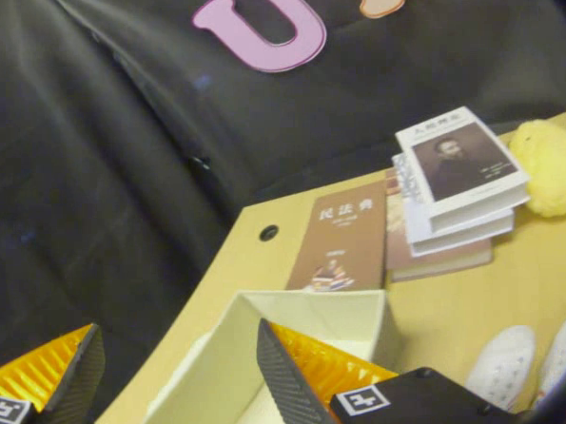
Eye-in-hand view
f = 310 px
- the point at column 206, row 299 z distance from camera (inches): 28.0
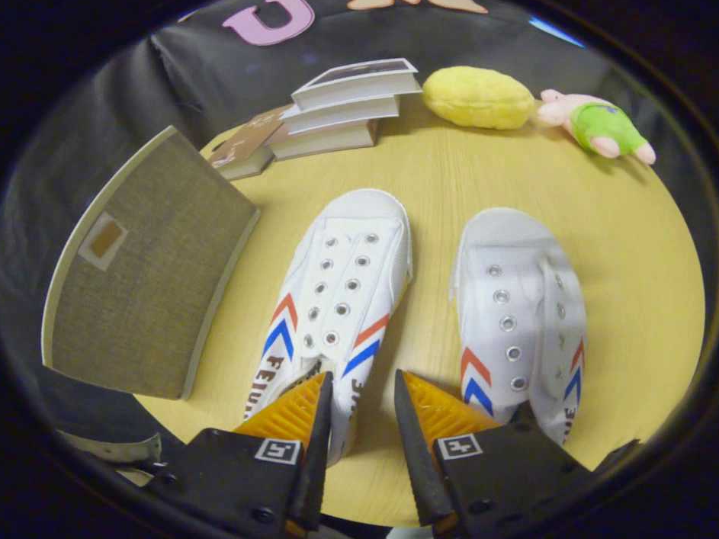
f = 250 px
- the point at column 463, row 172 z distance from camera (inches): 9.4
